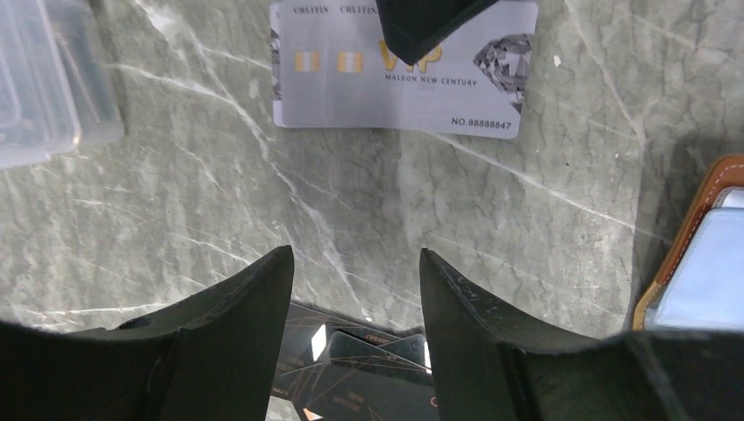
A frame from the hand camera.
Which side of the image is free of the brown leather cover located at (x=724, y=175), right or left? left
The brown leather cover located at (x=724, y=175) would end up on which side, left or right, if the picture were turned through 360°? right
